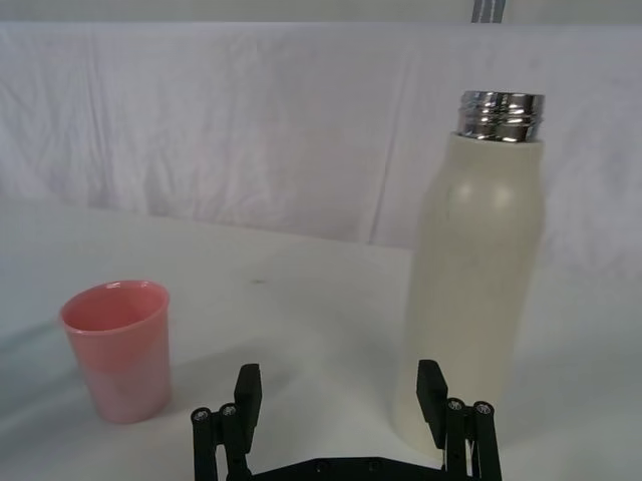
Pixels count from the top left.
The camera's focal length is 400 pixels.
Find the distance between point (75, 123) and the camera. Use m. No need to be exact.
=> The camera is 0.72 meters from point (75, 123).
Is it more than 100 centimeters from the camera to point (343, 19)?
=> Nope
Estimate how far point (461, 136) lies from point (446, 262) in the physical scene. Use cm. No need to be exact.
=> They're about 7 centimeters apart.
